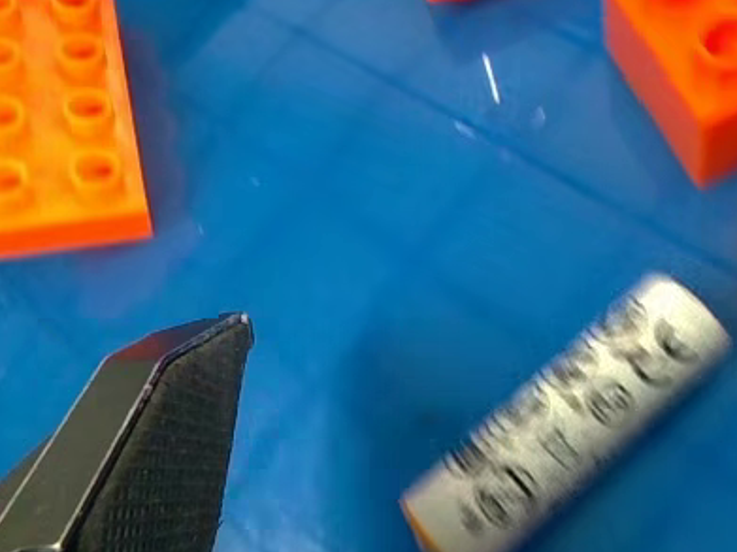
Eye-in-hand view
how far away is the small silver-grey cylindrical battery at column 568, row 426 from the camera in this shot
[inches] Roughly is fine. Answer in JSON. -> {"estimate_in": 4}
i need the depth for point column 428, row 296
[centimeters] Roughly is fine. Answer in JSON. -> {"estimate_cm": 12}
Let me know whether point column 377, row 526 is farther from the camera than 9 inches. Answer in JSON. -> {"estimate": false}
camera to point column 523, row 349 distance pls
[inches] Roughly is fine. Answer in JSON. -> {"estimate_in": 5}
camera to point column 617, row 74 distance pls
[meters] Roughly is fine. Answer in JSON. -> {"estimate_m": 0.13}
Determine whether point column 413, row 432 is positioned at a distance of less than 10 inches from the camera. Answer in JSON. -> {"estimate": true}
